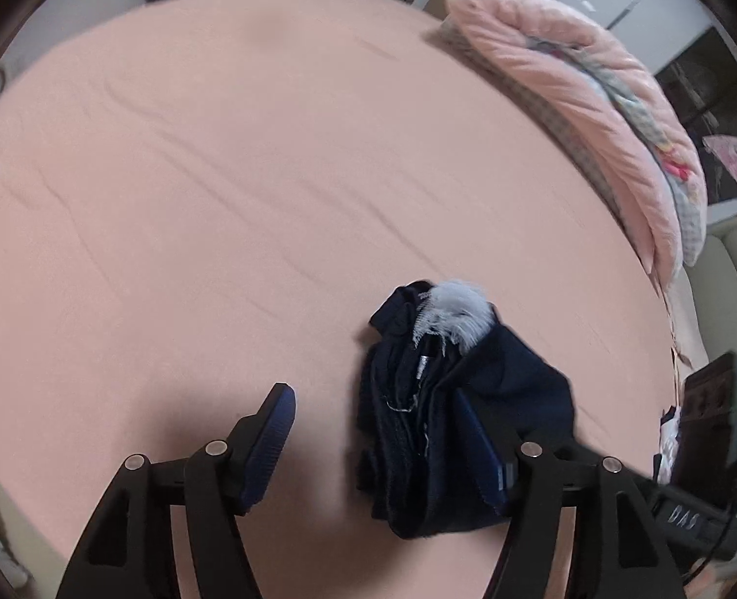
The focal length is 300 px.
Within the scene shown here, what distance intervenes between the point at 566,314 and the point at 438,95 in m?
0.322

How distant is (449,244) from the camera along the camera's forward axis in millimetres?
216

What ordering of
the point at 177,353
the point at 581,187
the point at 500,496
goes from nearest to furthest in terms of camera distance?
the point at 500,496
the point at 177,353
the point at 581,187

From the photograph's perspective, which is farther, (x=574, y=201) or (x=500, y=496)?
(x=574, y=201)

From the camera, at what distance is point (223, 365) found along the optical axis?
0.123m

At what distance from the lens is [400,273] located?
0.185 m

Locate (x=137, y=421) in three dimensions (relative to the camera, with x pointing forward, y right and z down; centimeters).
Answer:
(9.5, -10.2, 5.2)

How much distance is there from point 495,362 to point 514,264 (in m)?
0.159

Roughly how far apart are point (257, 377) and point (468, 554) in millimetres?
165

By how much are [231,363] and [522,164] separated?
42.8cm

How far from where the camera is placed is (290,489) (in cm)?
11.6

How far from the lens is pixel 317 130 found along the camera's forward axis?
207 mm

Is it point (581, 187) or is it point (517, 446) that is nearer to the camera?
point (517, 446)

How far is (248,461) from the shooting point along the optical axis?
0.069 metres

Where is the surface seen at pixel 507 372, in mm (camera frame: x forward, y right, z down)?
(118, 60, 31)

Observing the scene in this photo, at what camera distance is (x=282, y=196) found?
0.558 ft

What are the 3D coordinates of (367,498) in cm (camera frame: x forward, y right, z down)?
(12.8, -0.1, 10.0)

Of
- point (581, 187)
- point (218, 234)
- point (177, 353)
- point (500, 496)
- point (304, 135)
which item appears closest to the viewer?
point (500, 496)

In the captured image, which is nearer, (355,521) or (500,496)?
(500,496)

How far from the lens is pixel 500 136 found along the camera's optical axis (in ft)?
1.211

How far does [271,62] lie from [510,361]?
33.6cm

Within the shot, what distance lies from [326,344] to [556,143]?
72.8 cm

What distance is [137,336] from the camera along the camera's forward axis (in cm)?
10.9
